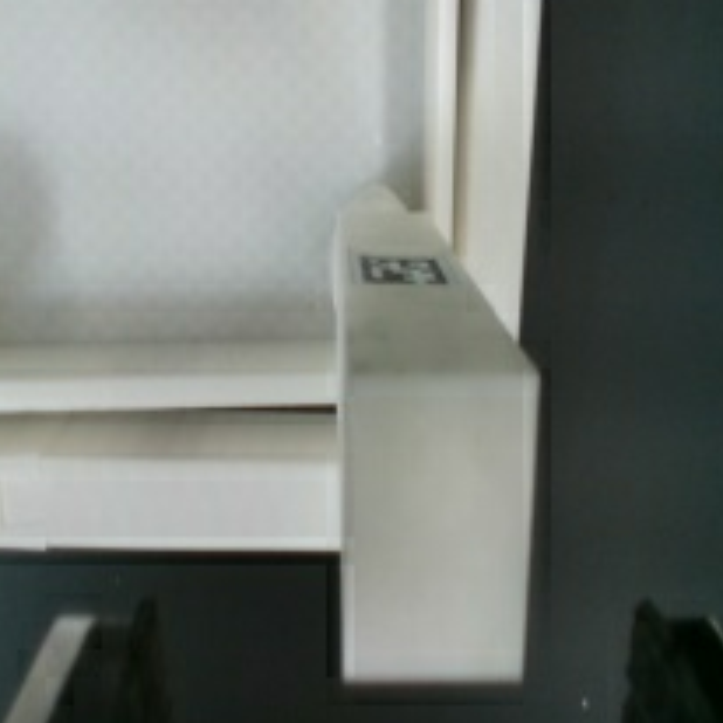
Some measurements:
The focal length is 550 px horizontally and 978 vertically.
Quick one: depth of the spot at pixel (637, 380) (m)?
That's 0.245 m.
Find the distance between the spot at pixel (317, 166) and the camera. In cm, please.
Looks like 21.8 cm.
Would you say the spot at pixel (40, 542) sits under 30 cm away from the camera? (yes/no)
Yes
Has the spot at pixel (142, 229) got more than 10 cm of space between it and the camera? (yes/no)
Yes
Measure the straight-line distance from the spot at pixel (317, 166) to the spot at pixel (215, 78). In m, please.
approx 0.042 m
